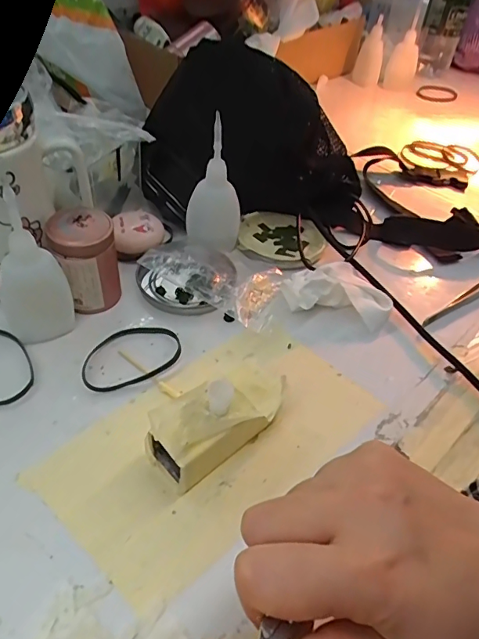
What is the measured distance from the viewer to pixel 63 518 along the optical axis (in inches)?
10.19

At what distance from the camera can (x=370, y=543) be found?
16.1 centimetres

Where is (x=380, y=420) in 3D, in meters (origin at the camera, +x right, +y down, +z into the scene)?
(0.093, 0.067, 0.318)

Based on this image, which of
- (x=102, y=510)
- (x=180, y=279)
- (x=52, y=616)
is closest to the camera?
(x=52, y=616)

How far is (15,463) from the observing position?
27.5 centimetres

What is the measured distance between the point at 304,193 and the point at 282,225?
37 millimetres

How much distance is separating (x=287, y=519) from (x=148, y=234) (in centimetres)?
28.3

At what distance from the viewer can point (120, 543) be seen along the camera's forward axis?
9.93 inches

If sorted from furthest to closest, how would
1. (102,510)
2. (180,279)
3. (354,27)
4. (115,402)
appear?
(354,27)
(180,279)
(115,402)
(102,510)

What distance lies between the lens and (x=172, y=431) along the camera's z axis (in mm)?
258

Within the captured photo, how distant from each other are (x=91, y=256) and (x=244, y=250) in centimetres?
14.4

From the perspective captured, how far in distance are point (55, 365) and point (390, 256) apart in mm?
309

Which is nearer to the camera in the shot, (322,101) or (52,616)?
(52,616)

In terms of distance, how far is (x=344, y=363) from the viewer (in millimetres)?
350

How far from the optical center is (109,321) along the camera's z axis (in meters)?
0.36

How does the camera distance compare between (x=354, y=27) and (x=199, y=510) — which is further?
(x=354, y=27)

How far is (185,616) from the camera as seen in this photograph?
230 mm

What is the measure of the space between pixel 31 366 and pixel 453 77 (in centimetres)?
88.4

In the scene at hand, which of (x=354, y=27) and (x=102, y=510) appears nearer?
(x=102, y=510)

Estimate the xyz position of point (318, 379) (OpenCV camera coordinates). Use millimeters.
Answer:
(55, 42, 337)

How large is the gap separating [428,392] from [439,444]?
4.1 centimetres

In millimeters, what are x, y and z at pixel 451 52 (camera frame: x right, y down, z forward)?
(357, -450, 817)

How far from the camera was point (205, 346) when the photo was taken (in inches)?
13.74
